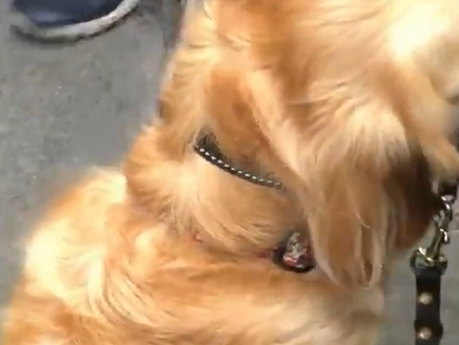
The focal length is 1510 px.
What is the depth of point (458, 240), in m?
1.588
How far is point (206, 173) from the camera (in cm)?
120.3
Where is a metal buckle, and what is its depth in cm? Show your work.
Location: (437, 239)
Edges: (426, 266), (452, 196)
Span in pixels = sqrt((452 - 426)^2 + (266 - 196)^2) = 75 px
True span: about 6.4 cm
Distance = focal length * true span / span in pixels = 1510 * 6.4 / 75 = 128.9 cm
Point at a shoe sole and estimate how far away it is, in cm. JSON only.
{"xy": [124, 5], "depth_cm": 180.1}
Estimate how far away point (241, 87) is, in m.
1.176
